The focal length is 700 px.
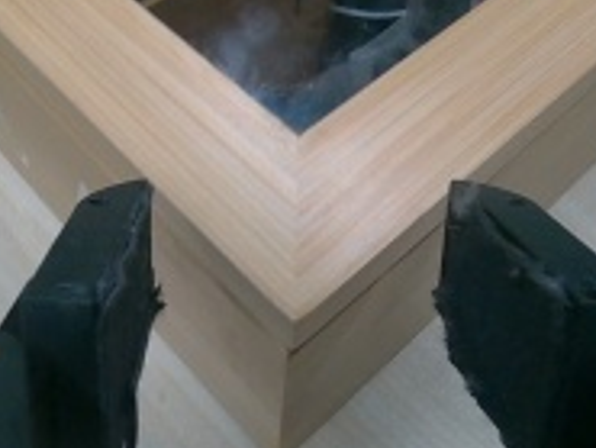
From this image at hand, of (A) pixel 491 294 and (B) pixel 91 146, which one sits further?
(B) pixel 91 146

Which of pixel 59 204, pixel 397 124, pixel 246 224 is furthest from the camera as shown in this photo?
pixel 59 204

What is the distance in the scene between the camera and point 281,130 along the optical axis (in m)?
0.118

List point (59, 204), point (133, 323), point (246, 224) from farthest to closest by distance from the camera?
point (59, 204) > point (246, 224) > point (133, 323)

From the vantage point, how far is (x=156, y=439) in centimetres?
17.5

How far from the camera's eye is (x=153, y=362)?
18.5cm

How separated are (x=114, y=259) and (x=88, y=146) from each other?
1.79 inches

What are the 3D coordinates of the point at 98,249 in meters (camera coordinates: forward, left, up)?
(0.077, 0.022, -0.003)

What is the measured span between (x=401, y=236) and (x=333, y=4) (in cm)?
12.3

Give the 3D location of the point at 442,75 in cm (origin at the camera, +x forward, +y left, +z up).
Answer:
(12.7, -2.6, 2.7)

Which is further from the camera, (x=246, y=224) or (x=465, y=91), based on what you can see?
(x=465, y=91)

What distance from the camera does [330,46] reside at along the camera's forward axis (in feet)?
0.686

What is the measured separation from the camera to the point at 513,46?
132mm

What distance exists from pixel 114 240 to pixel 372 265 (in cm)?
3.4

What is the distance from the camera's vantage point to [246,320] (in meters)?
0.100

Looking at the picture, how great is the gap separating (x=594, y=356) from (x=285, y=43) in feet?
0.466

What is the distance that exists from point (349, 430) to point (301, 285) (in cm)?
9.1

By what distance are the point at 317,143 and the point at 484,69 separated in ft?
0.117

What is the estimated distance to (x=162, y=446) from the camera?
0.571 ft

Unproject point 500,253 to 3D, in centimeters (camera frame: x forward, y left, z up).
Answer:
(8.2, -2.3, -0.3)

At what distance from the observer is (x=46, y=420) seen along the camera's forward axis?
0.229 ft

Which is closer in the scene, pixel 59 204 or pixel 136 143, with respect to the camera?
pixel 136 143

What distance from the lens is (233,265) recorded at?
0.303 ft
